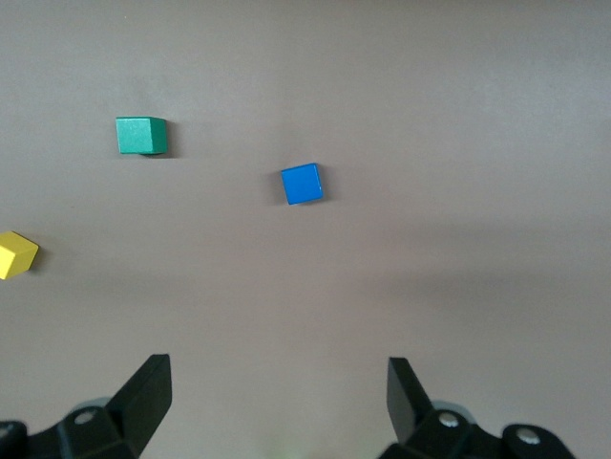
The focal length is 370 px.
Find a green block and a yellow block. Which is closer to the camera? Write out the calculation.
Green block: at (140, 134), depth ≈ 49.9 cm
Yellow block: at (17, 252), depth ≈ 55.5 cm
Comparison: 49.9 < 55.5
Closer to the camera: green block
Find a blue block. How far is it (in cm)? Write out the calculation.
Position in the image: (302, 179)
Edge pixels: (285, 188), (319, 179)
Apparent size = √((319 − 285)² + (188 − 179)²) = 35 px
Physical size ≈ 4.9 cm
Distance = focal length × physical size / apparent size = 370 × 4.9 / 35 = 51.8 cm
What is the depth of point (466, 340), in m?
0.612
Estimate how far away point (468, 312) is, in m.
0.601
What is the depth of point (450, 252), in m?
0.580
